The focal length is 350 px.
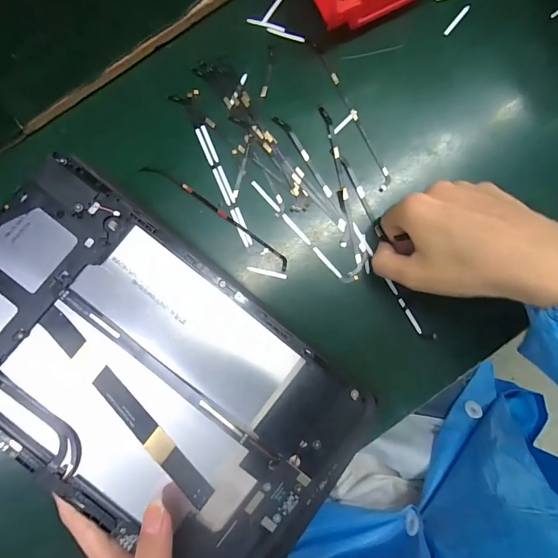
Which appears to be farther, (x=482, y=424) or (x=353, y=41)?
(x=482, y=424)

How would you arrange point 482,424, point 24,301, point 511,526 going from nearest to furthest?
point 24,301
point 511,526
point 482,424

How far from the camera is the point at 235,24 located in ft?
0.94

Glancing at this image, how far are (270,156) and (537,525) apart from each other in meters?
0.34

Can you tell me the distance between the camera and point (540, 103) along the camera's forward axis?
295mm

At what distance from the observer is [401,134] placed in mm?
295

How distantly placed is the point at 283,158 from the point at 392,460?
337 mm

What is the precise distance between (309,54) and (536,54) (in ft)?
0.63

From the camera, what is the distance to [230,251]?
10.94 inches

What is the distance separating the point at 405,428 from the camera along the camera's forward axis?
417mm

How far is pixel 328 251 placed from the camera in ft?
0.93

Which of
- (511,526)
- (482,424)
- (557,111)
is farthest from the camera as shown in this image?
(482,424)

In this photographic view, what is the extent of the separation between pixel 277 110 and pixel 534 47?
22.6 centimetres

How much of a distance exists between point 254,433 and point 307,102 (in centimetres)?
25.1

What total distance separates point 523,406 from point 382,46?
49.0 centimetres

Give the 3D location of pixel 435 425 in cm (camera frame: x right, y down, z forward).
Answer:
(18.1, 17.0, 40.7)

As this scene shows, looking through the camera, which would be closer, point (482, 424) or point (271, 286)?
point (271, 286)

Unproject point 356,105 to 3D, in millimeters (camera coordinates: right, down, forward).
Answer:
(64, -144, 291)

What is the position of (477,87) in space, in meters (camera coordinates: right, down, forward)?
(0.170, -0.164, 0.300)

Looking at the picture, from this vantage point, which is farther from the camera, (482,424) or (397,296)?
(482,424)

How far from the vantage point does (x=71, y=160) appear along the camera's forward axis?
0.693 ft

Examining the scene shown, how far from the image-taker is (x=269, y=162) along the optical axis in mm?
284

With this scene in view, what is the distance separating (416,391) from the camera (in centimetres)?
27.7
